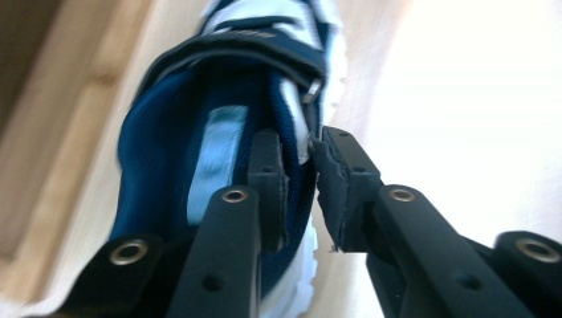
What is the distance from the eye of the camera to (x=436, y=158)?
0.569 ft

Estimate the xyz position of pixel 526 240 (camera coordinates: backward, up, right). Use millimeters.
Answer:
(-62, -18, 53)

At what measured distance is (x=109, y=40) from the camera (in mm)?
219

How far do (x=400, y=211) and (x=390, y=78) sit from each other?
0.458 feet

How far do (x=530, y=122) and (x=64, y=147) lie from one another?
1.003 feet

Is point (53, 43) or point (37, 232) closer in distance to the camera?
point (37, 232)

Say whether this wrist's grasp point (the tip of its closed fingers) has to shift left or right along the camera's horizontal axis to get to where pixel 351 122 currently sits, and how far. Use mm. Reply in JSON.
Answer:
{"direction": "right", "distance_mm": 35}

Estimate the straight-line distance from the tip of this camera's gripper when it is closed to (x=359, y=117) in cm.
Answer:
8.7

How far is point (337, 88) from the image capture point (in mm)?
189

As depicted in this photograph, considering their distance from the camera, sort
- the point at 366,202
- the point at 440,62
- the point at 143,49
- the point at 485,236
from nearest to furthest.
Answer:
the point at 366,202 → the point at 485,236 → the point at 440,62 → the point at 143,49

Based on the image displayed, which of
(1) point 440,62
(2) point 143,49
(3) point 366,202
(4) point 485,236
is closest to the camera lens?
(3) point 366,202

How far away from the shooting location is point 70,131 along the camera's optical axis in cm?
20.6

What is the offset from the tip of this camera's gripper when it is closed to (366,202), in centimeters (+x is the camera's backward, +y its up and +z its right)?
(2.9, -1.0, 1.4)

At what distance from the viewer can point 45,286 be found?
0.607 ft

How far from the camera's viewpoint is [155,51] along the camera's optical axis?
213 mm

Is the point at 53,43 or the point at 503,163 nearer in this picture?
the point at 503,163

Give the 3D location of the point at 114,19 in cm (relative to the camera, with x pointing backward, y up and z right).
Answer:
(-22.3, 10.9, -13.0)

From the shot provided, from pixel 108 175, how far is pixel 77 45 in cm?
11.0

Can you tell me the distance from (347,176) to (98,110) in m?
0.201

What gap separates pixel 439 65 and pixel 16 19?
326mm

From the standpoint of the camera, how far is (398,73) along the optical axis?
0.610ft

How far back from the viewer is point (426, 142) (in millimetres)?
176

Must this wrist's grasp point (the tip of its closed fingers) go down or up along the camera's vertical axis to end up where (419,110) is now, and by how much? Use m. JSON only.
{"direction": "up", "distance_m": 0.032}

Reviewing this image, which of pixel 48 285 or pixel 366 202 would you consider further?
pixel 48 285

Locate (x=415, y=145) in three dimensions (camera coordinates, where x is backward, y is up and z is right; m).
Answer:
(-0.176, 0.009, 0.083)

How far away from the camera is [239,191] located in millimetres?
77

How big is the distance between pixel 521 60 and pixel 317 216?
16.0 cm
